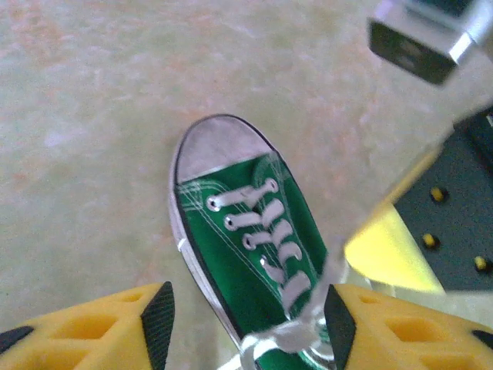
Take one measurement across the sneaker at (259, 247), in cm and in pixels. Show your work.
Physical size ≈ 8.3 cm
Opposite edges: (197, 282), (312, 218)
Apparent size = √((312 − 197)² + (282 − 218)²) = 132 px
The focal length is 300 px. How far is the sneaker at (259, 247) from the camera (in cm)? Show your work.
Distance = focal length × physical size ÷ apparent size = 300 × 8.3 ÷ 132 = 18.9 cm
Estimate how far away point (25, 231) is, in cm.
20.6
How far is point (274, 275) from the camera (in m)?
0.169
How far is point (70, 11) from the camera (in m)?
0.334
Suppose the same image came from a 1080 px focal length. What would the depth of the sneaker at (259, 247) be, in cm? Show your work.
Distance = focal length × physical size ÷ apparent size = 1080 × 8.3 ÷ 132 = 67.9 cm
